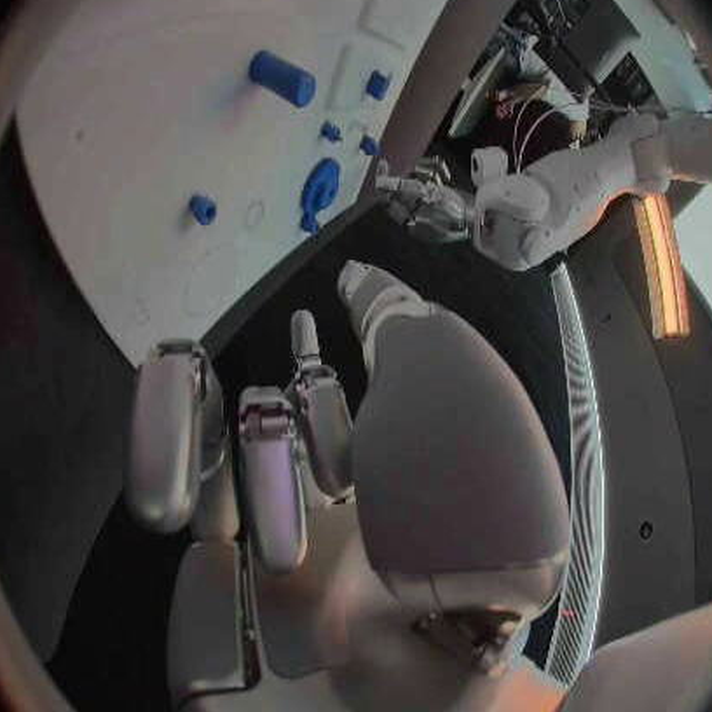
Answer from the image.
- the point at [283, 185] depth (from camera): 7.9 inches
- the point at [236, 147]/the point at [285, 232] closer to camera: the point at [236, 147]
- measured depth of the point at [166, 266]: 5.0 inches
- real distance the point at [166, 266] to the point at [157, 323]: 1.6 inches
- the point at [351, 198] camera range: 15.1 inches
